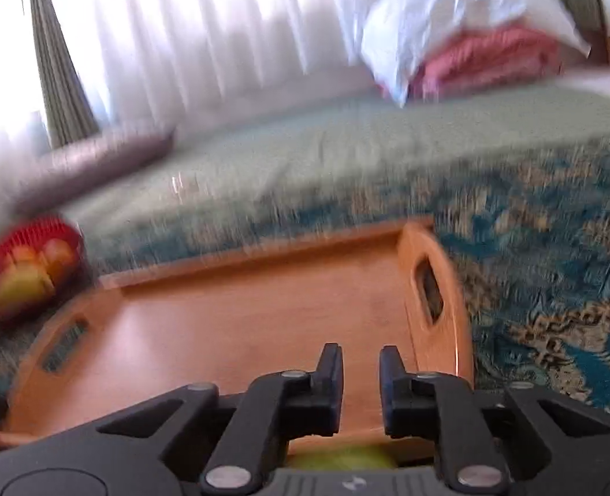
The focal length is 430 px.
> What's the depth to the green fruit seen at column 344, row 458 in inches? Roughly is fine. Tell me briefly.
It's 8 inches away.
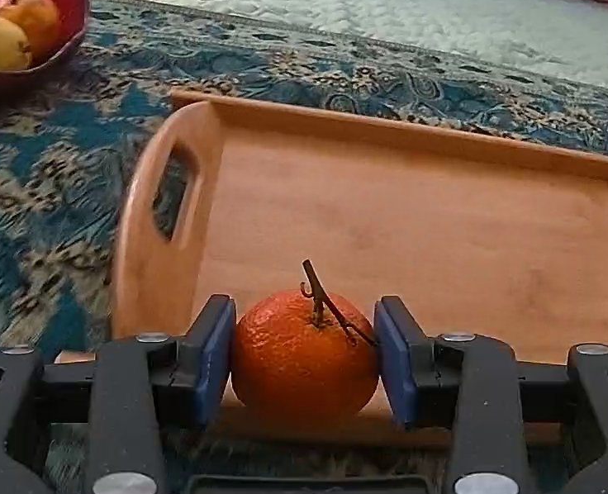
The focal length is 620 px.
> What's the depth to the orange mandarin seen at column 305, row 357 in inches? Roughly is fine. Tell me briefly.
It's 5 inches away.
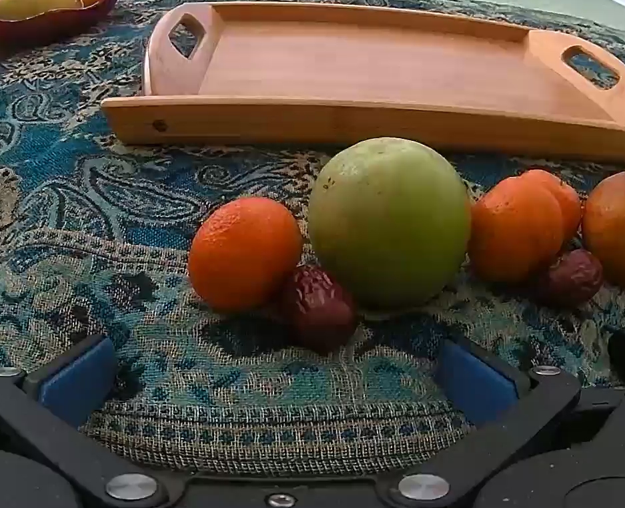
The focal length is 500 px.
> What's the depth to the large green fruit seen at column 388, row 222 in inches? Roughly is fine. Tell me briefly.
It's 6 inches away.
